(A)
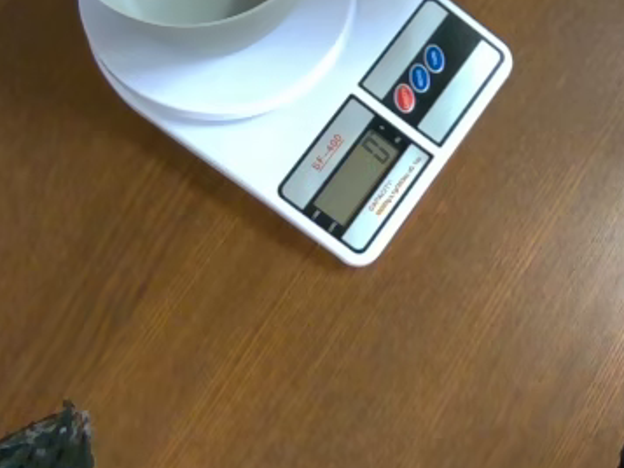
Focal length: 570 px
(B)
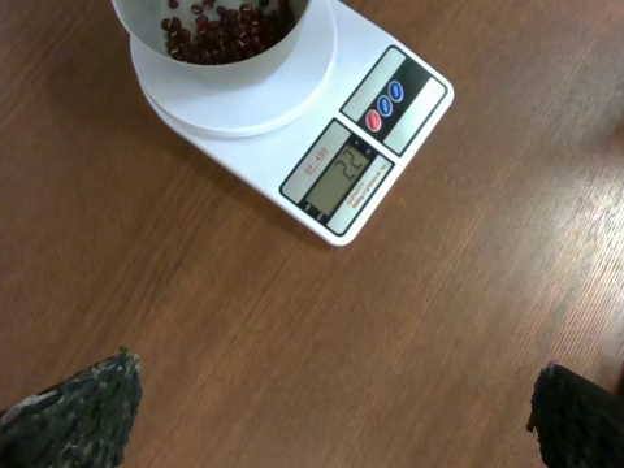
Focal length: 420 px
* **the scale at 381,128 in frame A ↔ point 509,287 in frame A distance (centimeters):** 11.1
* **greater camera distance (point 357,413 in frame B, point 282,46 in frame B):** point 357,413 in frame B
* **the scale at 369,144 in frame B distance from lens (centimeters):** 30.2
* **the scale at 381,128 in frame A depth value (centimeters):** 30.3
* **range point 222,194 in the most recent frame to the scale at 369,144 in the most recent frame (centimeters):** 11.4
